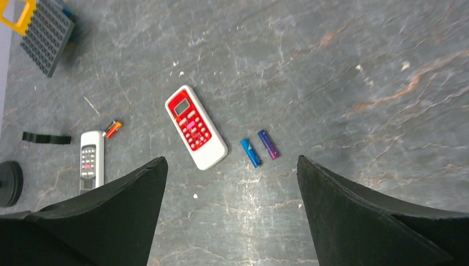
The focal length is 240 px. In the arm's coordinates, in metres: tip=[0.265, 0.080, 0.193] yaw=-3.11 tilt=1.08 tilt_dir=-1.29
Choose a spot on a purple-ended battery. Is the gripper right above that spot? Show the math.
Purple-ended battery: pixel (272, 151)
Spot straight below the gripper: (292, 163)
Gap right in the picture ≈ -0.023 m
Gap up in the picture ≈ 0.018 m
Picture right, in the arm's axes = (cos(yaw), sin(yaw)) = (cos(-3.11), sin(-3.11)) = (-1.000, -0.032)
Picture up, in the arm's axes = (-sin(yaw), cos(yaw)) = (0.032, -1.000)
Move = gap right · picture right + gap up · picture up = -0.023 · (-1.000, -0.032) + 0.018 · (0.032, -1.000) = (0.024, -0.017) m
Target = tip + move = (0.265, 0.080) + (0.024, -0.017) = (0.289, 0.063) m
Length of the move = √(0.024² + (-0.017)²) = 0.029 m
Lined up (within 0.02 m)? 0.029 ≥ 0.02, so no
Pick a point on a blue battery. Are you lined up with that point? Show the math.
Blue battery: pixel (245, 142)
Spot straight below the gripper: (292, 163)
Gap right in the picture ≈ -0.062 m
Gap up in the picture ≈ 0.030 m
Picture right, in the arm's axes = (cos(yaw), sin(yaw)) = (cos(-3.11), sin(-3.11)) = (-1.000, -0.032)
Picture up, in the arm's axes = (-sin(yaw), cos(yaw)) = (0.032, -1.000)
Move = gap right · picture right + gap up · picture up = -0.062 · (-1.000, -0.032) + 0.030 · (0.032, -1.000) = (0.063, -0.028) m
Target = tip + move = (0.265, 0.080) + (0.063, -0.028) = (0.328, 0.052) m
Length of the move = √(0.063² + (-0.028)²) = 0.069 m
Lined up (within 0.02 m)? 0.069 ≥ 0.02, so no
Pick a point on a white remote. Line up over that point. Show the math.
White remote: pixel (92, 147)
Spot straight below the gripper: (292, 163)
Gap right in the picture ≈ -0.376 m
Gap up in the picture ≈ 0.037 m
Picture right, in the arm's axes = (cos(yaw), sin(yaw)) = (cos(-3.11), sin(-3.11)) = (-1.000, -0.032)
Picture up, in the arm's axes = (-sin(yaw), cos(yaw)) = (0.032, -1.000)
Move = gap right · picture right + gap up · picture up = -0.376 · (-1.000, -0.032) + 0.037 · (0.032, -1.000) = (0.377, -0.025) m
Target = tip + move = (0.265, 0.080) + (0.377, -0.025) = (0.642, 0.055) m
Length of the move = √(0.377² + (-0.025)²) = 0.378 m
Already lined up (within 0.02 m)? 0.378 ≥ 0.02, so no
